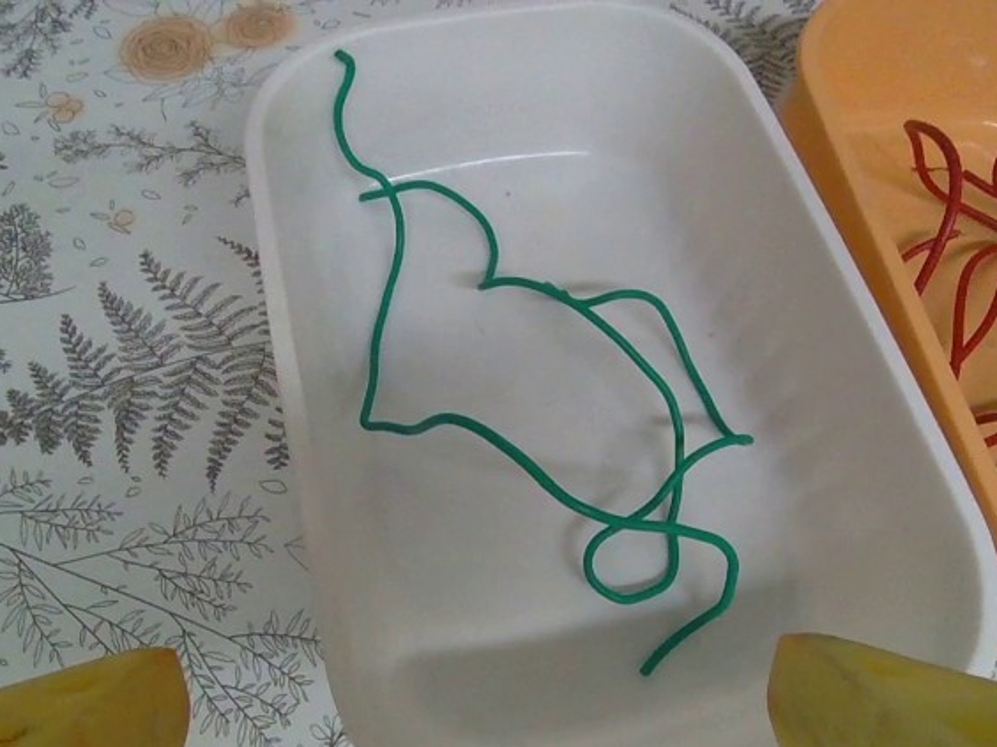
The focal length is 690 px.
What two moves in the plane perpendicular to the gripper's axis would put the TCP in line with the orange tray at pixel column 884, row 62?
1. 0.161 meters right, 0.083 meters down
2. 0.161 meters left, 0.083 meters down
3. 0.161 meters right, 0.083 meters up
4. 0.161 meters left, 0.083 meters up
3.
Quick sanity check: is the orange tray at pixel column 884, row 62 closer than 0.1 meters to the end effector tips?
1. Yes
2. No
2.
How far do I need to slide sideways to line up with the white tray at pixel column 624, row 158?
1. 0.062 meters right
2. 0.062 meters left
1.
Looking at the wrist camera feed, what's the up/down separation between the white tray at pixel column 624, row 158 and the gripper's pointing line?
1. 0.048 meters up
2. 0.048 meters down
1.
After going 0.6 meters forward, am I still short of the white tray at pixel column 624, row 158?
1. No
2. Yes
1.
